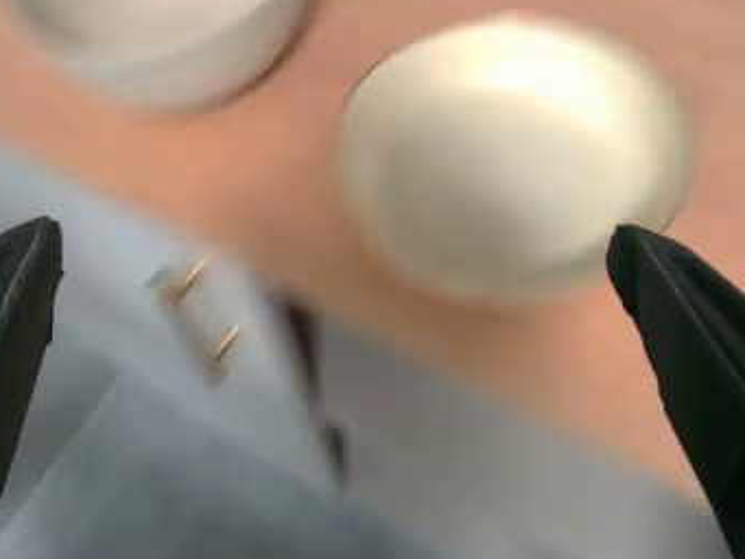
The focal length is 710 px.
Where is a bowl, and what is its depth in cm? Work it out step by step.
Pixel: (516, 140)
Edge pixels: (350, 213), (678, 104)
Size in the image = √((678 − 350)² + (213 − 104)²) = 346 px
True size ≈ 13.8 cm
Distance from the camera = focal length × true size ÷ size in the image = 710 × 13.8 ÷ 346 = 28.3 cm
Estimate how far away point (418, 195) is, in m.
0.296
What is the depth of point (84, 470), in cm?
106.1
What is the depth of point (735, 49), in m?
0.317
